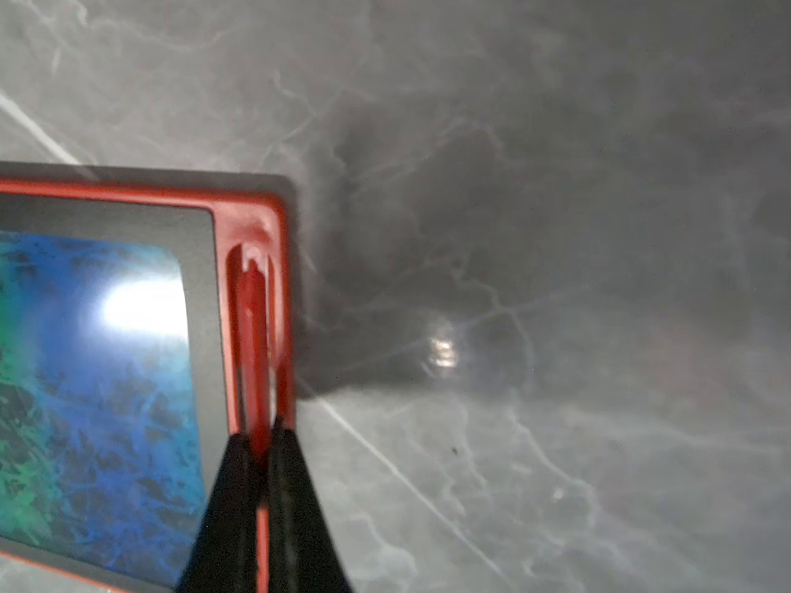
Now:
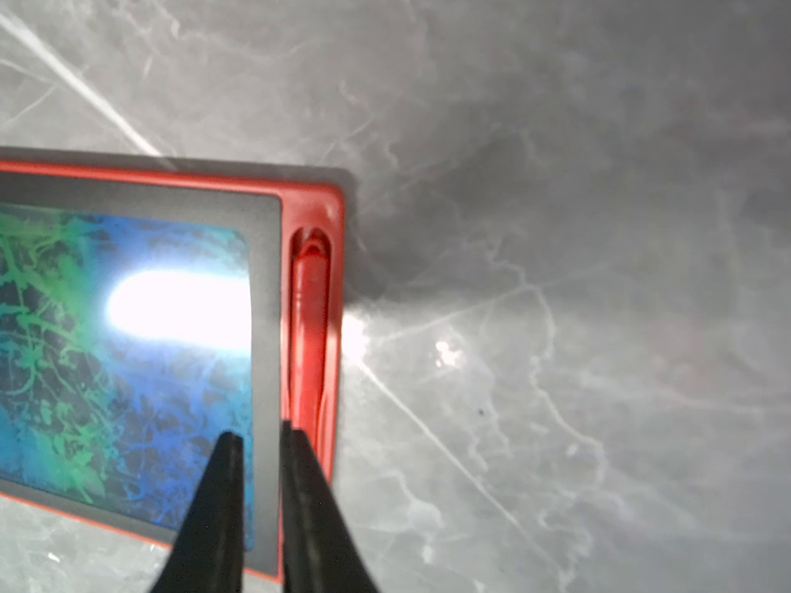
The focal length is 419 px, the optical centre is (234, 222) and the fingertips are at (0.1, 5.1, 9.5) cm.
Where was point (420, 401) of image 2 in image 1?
[385, 438]
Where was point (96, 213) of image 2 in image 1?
[12, 231]
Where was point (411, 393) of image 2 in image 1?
[374, 429]
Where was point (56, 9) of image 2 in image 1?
out of view
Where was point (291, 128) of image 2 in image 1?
[221, 129]
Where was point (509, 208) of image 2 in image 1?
[477, 218]
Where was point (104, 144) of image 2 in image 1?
[16, 152]
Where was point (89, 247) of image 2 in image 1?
[8, 269]
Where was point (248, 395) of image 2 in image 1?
[194, 432]
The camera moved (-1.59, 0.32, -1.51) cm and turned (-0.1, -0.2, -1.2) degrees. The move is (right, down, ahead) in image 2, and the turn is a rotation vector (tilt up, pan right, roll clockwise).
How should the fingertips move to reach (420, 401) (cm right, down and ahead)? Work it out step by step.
In image 1: (385, 438)
Lens distortion: small
With the camera's turn undone = (385, 438) rotated by (0.1, 0.2, 1.2) degrees = (382, 440)
Disparity in y = 440 - 401 = 39 px
Pixels from centre = 440 - 222 = 218 px
Depth = (focal length * move down - pixels from centre * move ahead) / disparity = (419 * 0.32 - 218 * (-1.51)) / 39 = (134.08 - (-329.18)) / 39 = 463.26 / 39 = 11.9 cm
Right of the camera ≈ 5.3 cm
Down from the camera ≈ 4.7 cm
Offset = (right, down, depth) - fingertips = (5.3, 4.7, 11.9) - (0.1, 5.1, 9.5) = (5.2, -0.4, 2.4) cm
Is that point where the fingertips would close? no
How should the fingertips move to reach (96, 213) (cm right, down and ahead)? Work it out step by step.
In image 1: (12, 231)
Lens distortion: small
With the camera's turn undone = (12, 231) rotated by (0.1, 0.2, 1.2) degrees = (14, 226)
Disparity in x = 14 - 96 = -82 px
Pixels from centre = 14 - 234 = -220 px
Depth = (focal length * move right - pixels from centre * move ahead) / disparity = (419 * (-1.59) - (-220) * (-1.51)) / (-82) = (-666.21 - 332.2) / (-82) = -998.41 / (-82) = 12.2 cm
Right of the camera = (x - centre x) * depth / focal length = (96 - 234) * 12.2 / 419 = -4.0 cm
Down from the camera = (y - centre y) * depth / focal length = (213 - 222) * 12.2 / 419 = -0.3 cm
Offset = (right, down, depth) - fingertips = (-4.0, -0.3, 12.2) - (0.1, 5.1, 9.5) = (-4.1, -5.4, 2.7) cm
Is that point where the fingertips would close? no
